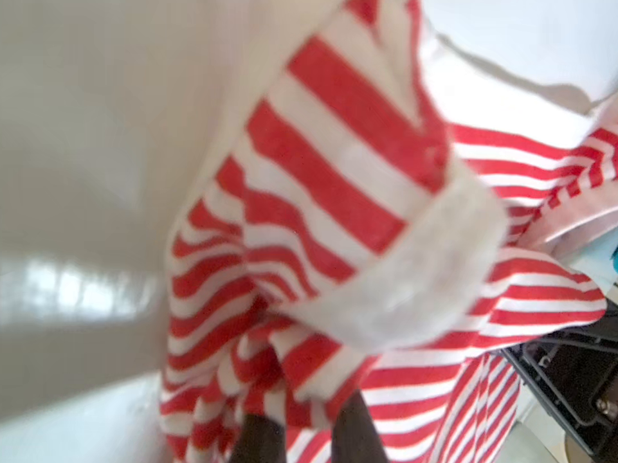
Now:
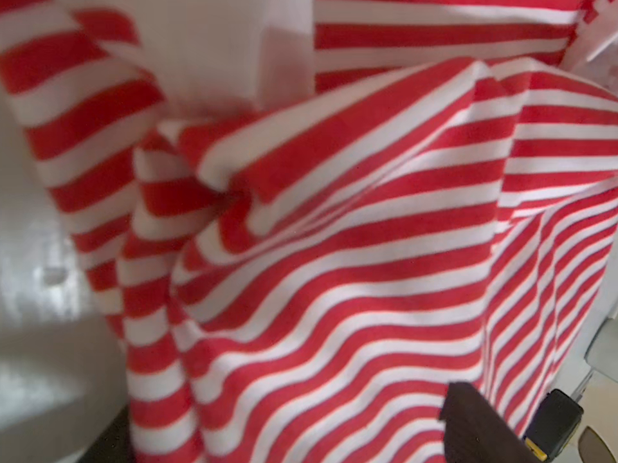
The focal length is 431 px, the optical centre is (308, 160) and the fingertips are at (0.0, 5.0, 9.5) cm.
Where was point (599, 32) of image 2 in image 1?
[558, 219]
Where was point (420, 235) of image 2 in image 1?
[406, 387]
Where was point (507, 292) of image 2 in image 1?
[454, 420]
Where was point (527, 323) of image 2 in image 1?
[463, 445]
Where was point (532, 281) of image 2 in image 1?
[472, 408]
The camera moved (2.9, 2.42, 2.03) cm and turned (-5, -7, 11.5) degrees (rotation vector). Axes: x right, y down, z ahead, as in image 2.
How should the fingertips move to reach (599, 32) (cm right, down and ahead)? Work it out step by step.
Match in image 1: (558, 219)
Lens distortion: small, but non-square pixels can throw off triangulation
Depth by eye: about 14.0 cm
Right of the camera: about 9.4 cm
Down from the camera: about -3.9 cm
From the fingertips = (right, down, depth) - fingertips = (9.4, -3.9, 14.0) - (0.0, 5.0, 9.5) = (9.4, -8.9, 4.5) cm
Between the fingers? no
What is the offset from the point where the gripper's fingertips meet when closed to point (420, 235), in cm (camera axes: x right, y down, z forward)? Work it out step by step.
Match in image 1: (406, 387)
Lens distortion: small
Corrected for the turn = (406, 387) rotated by (5, 7, -11.5) degrees = (498, 320)
Shift in y = 320 - 235 = 85 px
Pixels from centre = 320 - 160 = 160 px
Depth = (focal length * move down - pixels from centre * move ahead) / shift = (431 * 2.42 - 160 * 2.03) / 85 = (1043.02 - 324.8) / 85 = 718.22 / 85 = 8.4 cm
Right of the camera = (x - centre x) * depth / focal length = (420 - 308) * 8.4 / 431 = 2.2 cm
Down from the camera = (y - centre y) * depth / focal length = (235 - 160) * 8.4 / 431 = 1.5 cm
From the fingertips = (right, down, depth) - fingertips = (2.2, 1.5, 8.4) - (0.0, 5.0, 9.5) = (2.2, -3.5, -1.1) cm
Between the fingers? no
